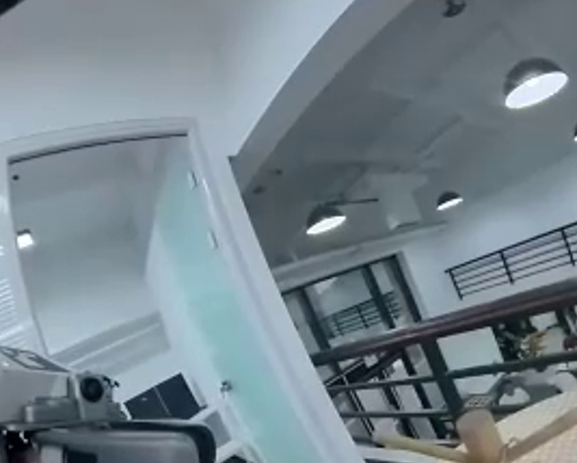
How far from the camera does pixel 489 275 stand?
20.518 feet

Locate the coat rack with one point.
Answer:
[489,440]

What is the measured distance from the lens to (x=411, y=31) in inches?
130.61

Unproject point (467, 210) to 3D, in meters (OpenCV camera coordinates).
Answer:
(3.747, -0.607, 6.467)

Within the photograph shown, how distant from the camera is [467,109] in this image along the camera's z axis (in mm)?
4873

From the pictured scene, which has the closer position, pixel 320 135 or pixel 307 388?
pixel 307 388

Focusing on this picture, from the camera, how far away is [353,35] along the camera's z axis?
131.0 centimetres

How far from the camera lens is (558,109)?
4429 millimetres

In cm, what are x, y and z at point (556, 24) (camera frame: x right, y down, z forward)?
(292.9, -293.7, 308.0)

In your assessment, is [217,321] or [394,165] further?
[394,165]

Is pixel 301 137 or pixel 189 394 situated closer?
pixel 189 394

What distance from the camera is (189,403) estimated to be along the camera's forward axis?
3689 mm

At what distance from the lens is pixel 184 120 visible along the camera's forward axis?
6.377 feet

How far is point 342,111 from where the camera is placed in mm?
4500

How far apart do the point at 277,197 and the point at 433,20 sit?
3226mm

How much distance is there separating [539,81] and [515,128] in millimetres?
4112

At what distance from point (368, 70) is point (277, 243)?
2.645 meters

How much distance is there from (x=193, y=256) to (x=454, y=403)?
5.570 feet
